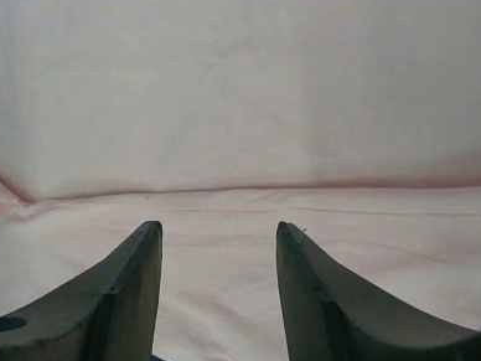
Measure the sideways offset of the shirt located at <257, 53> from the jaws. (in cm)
2.2 cm to the right
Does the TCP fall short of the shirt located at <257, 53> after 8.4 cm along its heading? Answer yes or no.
yes
